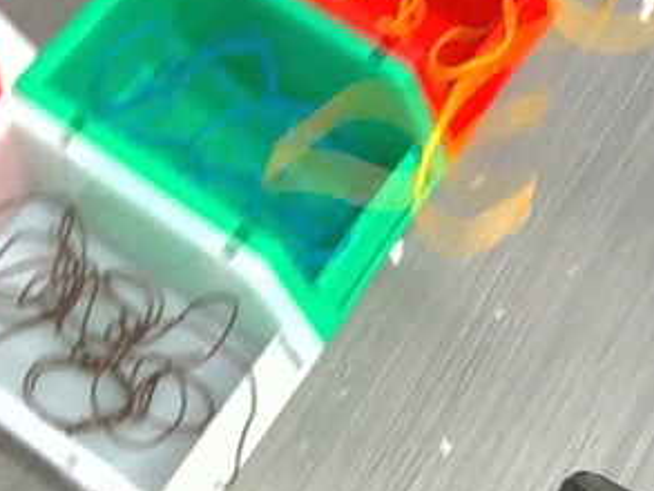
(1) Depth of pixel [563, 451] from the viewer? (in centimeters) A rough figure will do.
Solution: Depth: 49 cm.
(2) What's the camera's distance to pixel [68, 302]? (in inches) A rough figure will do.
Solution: I'd estimate 19 in.
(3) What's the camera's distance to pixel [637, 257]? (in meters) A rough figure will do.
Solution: About 0.54 m from the camera.
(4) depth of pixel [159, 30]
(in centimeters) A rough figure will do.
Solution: I'd estimate 52 cm.
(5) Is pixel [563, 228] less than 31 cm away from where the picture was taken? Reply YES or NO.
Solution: NO.
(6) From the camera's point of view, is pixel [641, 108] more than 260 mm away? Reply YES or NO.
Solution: YES.
